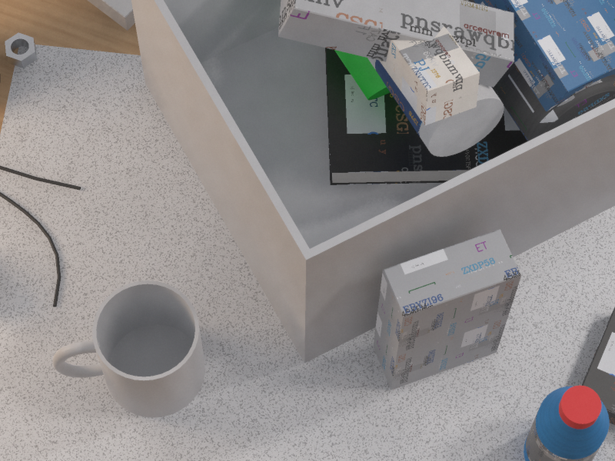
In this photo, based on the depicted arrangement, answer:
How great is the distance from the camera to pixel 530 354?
54.78 inches

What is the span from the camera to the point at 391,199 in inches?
56.90

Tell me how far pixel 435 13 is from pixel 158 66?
9.72 inches

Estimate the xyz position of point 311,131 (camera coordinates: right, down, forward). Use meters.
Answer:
(0.004, -0.088, 1.472)

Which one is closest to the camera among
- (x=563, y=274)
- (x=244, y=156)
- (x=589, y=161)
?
(x=244, y=156)

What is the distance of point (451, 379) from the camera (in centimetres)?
138.2

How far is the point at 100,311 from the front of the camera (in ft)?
4.278

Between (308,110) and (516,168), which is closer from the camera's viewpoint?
(516,168)

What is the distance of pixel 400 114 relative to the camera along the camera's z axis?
4.760 ft

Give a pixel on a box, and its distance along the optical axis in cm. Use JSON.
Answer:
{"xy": [444, 308], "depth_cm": 124.1}

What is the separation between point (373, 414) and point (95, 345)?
239 millimetres

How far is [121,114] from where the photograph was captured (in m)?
1.480

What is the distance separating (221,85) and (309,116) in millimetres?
85

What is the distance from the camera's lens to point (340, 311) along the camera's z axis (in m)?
1.321

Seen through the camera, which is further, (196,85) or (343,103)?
(343,103)

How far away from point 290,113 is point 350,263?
0.910 feet

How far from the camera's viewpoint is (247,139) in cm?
146.8

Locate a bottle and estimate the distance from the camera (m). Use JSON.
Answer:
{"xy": [567, 426], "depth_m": 1.253}

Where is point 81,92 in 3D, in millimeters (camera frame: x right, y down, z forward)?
(-201, -123, 1489)
